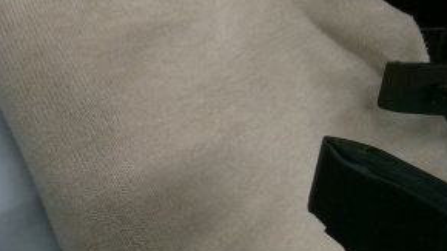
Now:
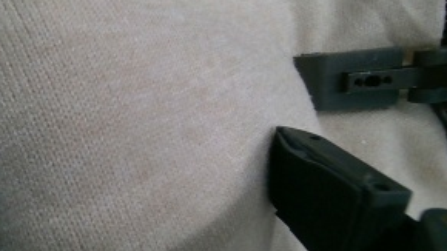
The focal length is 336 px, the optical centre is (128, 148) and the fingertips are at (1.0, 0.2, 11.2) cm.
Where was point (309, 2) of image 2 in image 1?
[315, 55]
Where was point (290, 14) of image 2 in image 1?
[304, 64]
